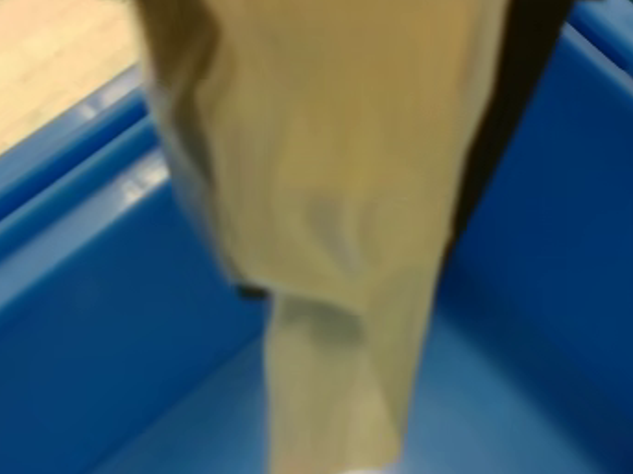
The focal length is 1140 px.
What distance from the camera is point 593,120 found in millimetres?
236

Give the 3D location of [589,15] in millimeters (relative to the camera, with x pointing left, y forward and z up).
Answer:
(-52, 223, 43)

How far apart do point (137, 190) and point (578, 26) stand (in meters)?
0.092

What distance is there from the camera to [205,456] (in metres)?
0.307

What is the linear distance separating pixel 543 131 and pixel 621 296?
0.046 metres

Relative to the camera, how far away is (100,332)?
9.51 inches

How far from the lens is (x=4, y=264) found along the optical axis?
20.7 cm

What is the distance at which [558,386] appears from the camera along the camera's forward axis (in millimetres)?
316

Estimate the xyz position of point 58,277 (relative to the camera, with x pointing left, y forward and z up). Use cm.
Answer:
(4.8, 21.1, -0.8)

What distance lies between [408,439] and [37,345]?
12.3 cm

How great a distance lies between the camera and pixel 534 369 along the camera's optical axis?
318mm

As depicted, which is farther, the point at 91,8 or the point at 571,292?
the point at 91,8

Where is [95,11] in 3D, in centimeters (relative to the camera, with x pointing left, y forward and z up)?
(6.8, 35.1, 6.9)

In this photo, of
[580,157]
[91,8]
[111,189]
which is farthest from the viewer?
[91,8]

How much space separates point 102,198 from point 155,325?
2.16 inches

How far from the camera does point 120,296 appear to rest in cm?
23.6

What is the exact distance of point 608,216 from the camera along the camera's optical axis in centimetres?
25.3

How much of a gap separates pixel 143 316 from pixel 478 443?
0.357ft

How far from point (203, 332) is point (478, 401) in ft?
0.267

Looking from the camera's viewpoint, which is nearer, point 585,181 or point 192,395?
point 585,181

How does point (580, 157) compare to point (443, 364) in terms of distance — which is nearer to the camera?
point (580, 157)

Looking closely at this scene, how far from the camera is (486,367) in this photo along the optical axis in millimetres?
320

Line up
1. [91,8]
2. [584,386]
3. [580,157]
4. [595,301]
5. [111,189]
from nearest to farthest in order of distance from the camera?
[111,189] → [580,157] → [595,301] → [584,386] → [91,8]
